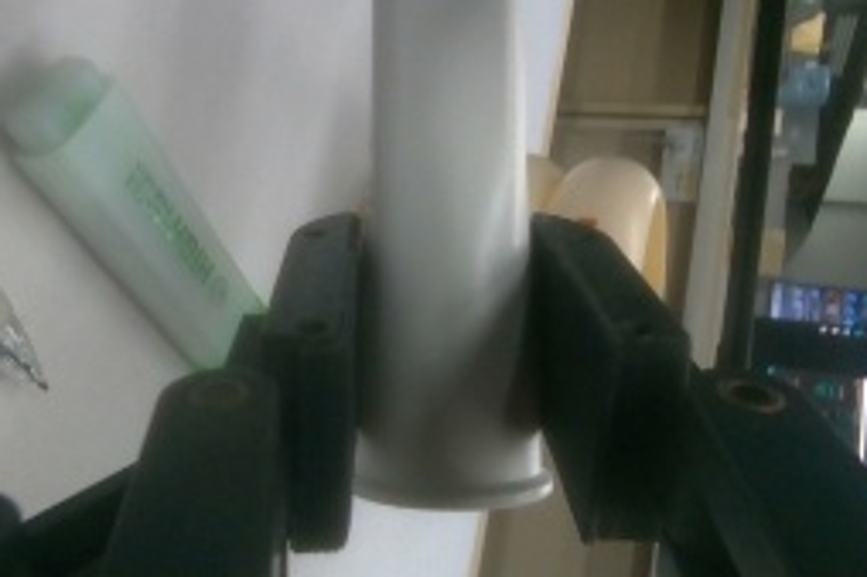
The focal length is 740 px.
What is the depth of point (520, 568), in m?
1.585
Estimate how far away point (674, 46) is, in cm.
155.5
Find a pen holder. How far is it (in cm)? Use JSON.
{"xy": [90, 158], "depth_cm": 14.2}
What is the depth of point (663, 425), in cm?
6.5
